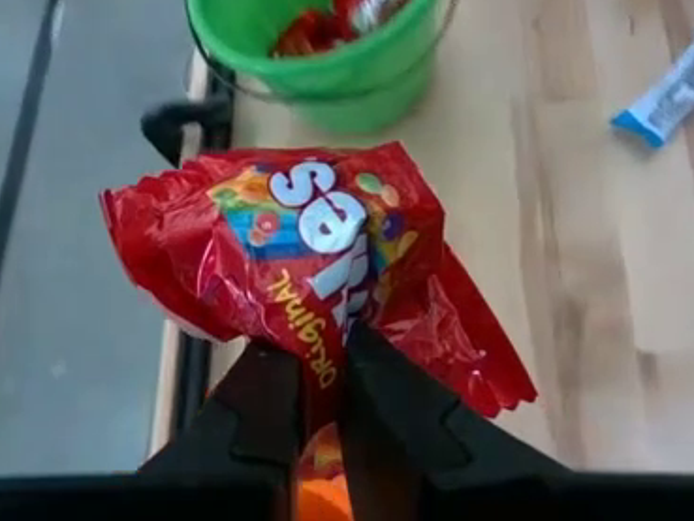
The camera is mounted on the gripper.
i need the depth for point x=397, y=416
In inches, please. 2.9 inches
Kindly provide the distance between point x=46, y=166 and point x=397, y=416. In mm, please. 1805 millimeters
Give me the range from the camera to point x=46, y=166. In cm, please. 163.2 centimeters
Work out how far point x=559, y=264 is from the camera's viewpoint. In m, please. 0.404 meters
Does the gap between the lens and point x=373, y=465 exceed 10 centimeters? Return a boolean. false
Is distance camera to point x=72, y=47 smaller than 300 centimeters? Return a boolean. true
